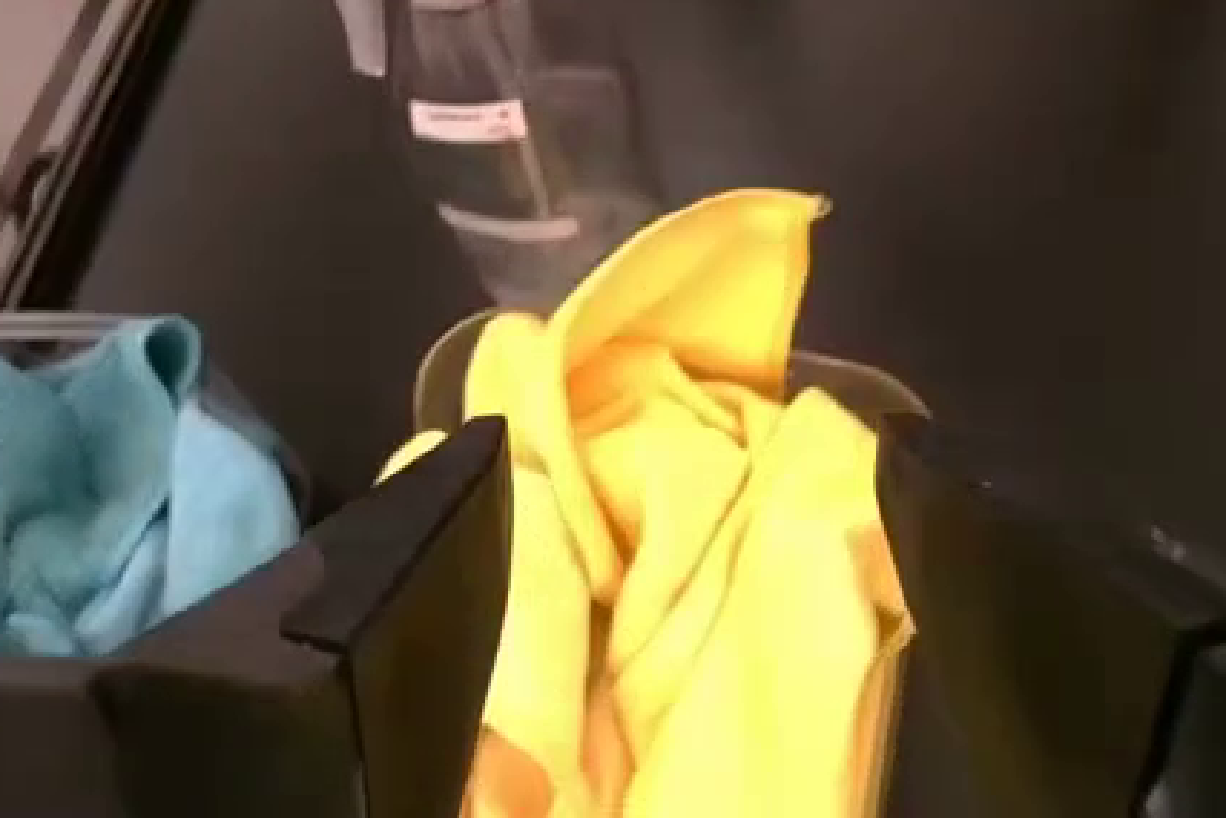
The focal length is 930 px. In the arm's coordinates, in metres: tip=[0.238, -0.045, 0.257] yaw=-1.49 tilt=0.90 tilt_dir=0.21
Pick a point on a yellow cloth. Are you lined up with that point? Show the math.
Yellow cloth: at (684, 500)
Spot straight below the gripper: (748, 697)
Offset right in the picture ~ -0.014 m
Offset up in the picture ~ 0.053 m
Picture right, in the arm's axes = (cos(yaw), sin(yaw)) = (cos(-1.49), sin(-1.49)) = (0.081, -0.997)
Picture up, in the arm's axes = (-sin(yaw), cos(yaw)) = (0.997, 0.081)
Move = offset right * picture right + offset up * picture up = -0.014 * (0.081, -0.997) + 0.053 * (0.997, 0.081) = (0.052, 0.018) m
New position = tip + move = (0.238, -0.045) + (0.052, 0.018) = (0.290, -0.027) m
Distance to move = sqrt(0.052**2 + 0.018**2) = 0.055 m
Lined up (within 0.02 m)? 0.055 >= 0.02, so no
